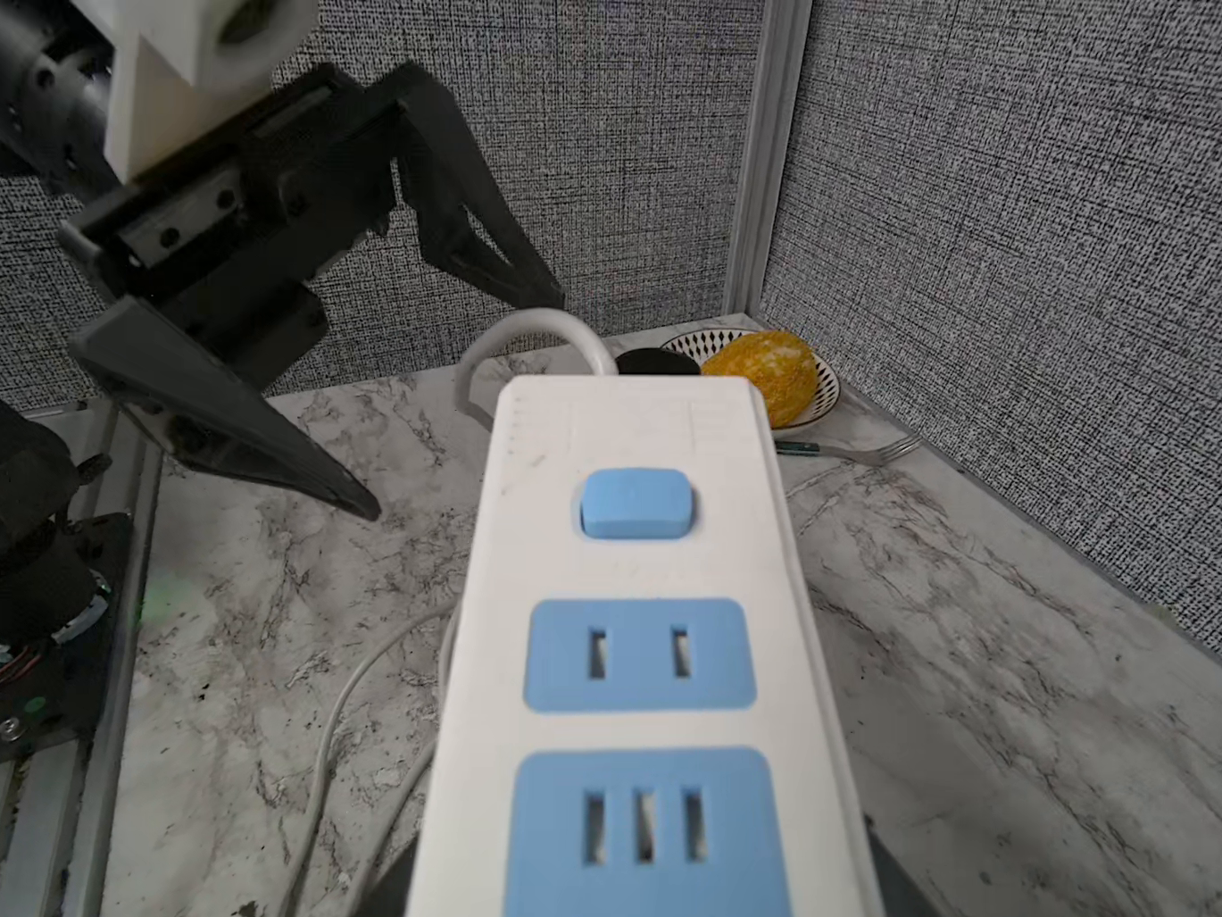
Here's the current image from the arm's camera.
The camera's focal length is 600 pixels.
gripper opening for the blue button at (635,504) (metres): 0.013
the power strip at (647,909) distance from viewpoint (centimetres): 7.6
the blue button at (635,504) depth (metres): 0.112
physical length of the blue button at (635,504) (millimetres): 21
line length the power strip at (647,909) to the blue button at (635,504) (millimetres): 61
